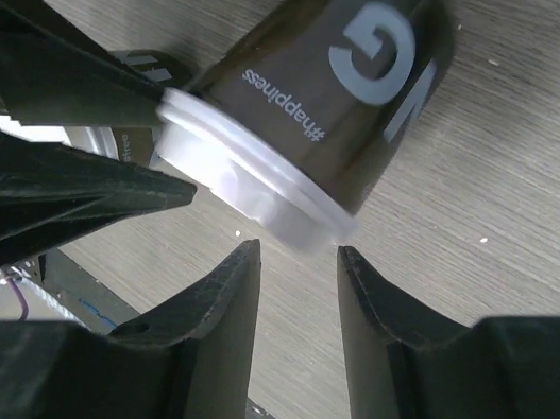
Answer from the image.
Could you estimate how far the spot at column 535, row 152 is from the camera?
Answer: Roughly 183mm.
Could you estimate how far the spot at column 147, row 116 is from the camera?
Answer: Roughly 178mm.
Could you estimate how far the spot at column 431, row 188 is from the camera?
Answer: Roughly 218mm.
Could you estimate how far the spot at column 20, row 97 is from the camera?
Answer: Roughly 155mm.
Could you estimate how far the spot at column 16, row 64 is from the camera?
Answer: Roughly 139mm.
Could you estimate how far the spot at column 155, row 249 is from the camera?
Answer: Roughly 389mm.
I'm wondering how far the spot at column 147, row 116 is from the spot at column 16, row 64.
Answer: Roughly 50mm.
